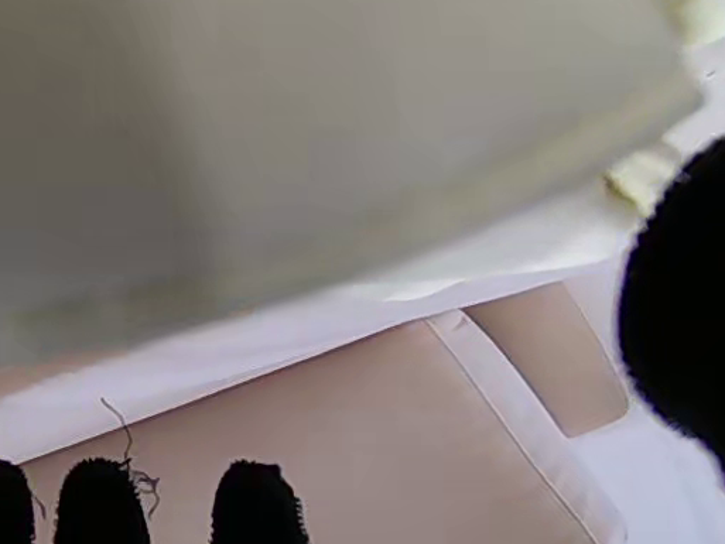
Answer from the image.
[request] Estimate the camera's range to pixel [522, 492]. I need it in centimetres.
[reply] 62.8 centimetres
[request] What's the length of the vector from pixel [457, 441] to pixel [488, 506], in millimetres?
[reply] 52 millimetres
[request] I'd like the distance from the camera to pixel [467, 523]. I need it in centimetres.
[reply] 60.5 centimetres
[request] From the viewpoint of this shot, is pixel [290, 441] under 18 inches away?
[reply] no
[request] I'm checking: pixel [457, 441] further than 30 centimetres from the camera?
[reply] yes
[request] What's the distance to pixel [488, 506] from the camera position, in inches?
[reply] 24.2 inches
